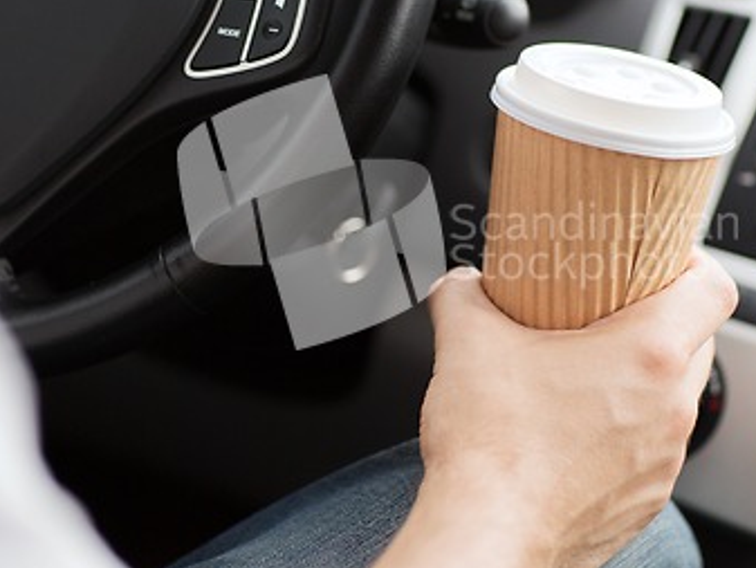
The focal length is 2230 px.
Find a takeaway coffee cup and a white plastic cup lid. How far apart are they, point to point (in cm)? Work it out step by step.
Takeaway coffee cup: at (595, 180), depth ≈ 82.3 cm
White plastic cup lid: at (615, 102), depth ≈ 81.0 cm
Difference in the image plane ≈ 2.9 cm
Depth difference = 82.3 − 81.0 = 1.3 cm
Distance = √(difference in the image plane² + depth difference²) = √(2.9² + 1.3²) = 3.2 cm
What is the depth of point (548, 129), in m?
0.817
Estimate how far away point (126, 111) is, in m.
0.974
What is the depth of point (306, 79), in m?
0.936
